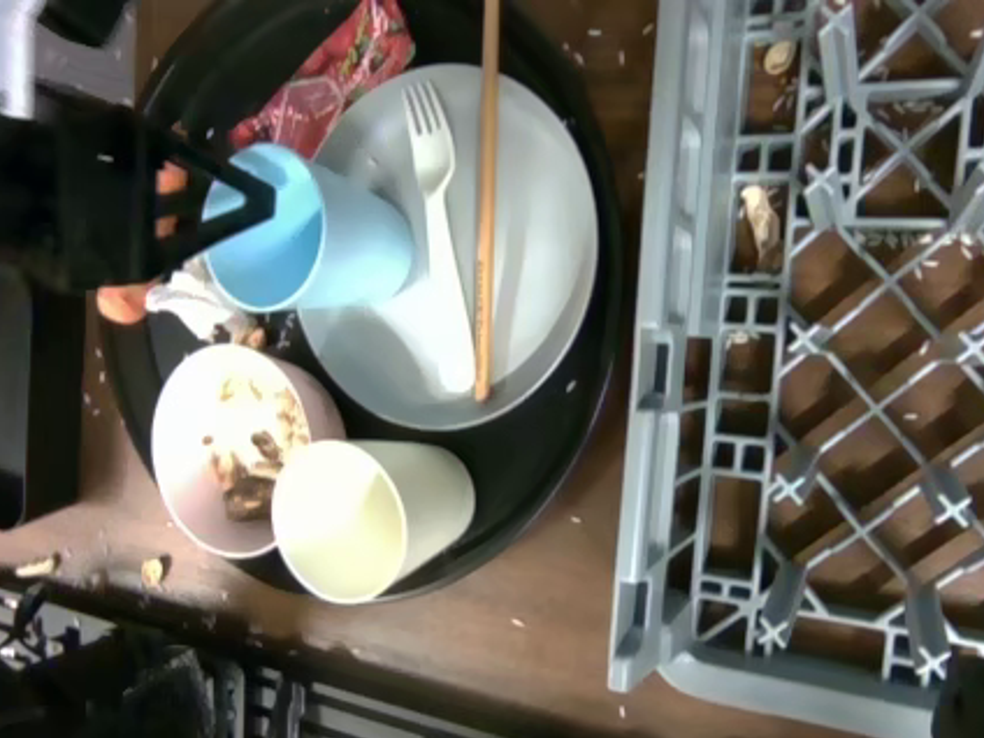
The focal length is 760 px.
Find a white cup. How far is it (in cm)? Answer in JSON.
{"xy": [374, 497], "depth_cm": 36.9}
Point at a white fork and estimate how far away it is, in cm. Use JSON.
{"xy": [432, 140], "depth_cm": 40.7}
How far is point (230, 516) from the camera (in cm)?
46.1
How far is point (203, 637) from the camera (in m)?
0.507
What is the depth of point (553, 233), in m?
0.387
